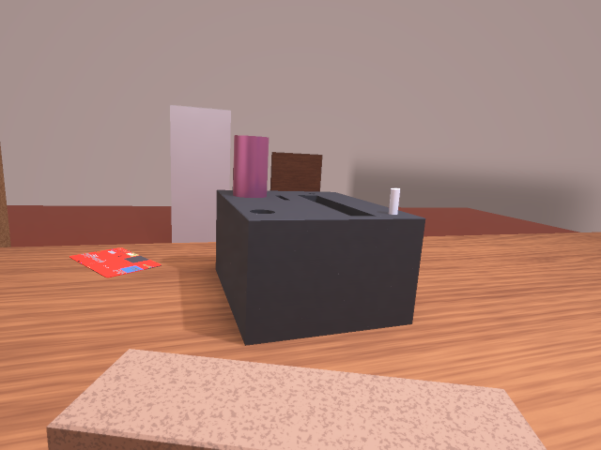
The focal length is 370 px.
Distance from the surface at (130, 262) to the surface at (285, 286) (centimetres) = 22
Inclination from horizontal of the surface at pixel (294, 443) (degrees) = 0
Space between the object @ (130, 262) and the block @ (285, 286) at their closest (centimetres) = 6
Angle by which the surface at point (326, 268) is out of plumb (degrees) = 0
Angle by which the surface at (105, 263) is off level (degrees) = 0
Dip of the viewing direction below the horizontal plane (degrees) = 11
